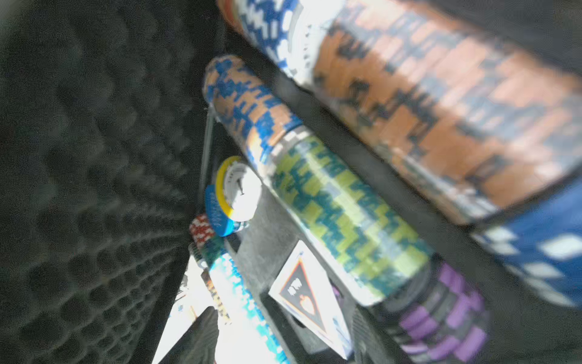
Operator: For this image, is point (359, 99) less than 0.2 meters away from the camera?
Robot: yep
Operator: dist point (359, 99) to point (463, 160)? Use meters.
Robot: The distance separating point (359, 99) and point (463, 160) is roughly 0.033 meters.
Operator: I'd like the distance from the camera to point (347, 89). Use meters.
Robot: The depth of point (347, 89) is 0.069 meters.
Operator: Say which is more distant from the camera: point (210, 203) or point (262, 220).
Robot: Of point (210, 203) and point (262, 220), the camera is farther from point (210, 203).
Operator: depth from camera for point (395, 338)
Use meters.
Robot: Point (395, 338) is at a depth of 0.073 meters.
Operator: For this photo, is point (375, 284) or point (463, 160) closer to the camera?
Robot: Between point (375, 284) and point (463, 160), the one closer to the camera is point (463, 160).
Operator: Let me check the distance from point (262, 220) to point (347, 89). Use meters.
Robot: The direct distance between point (262, 220) and point (347, 89) works out to 0.103 meters.
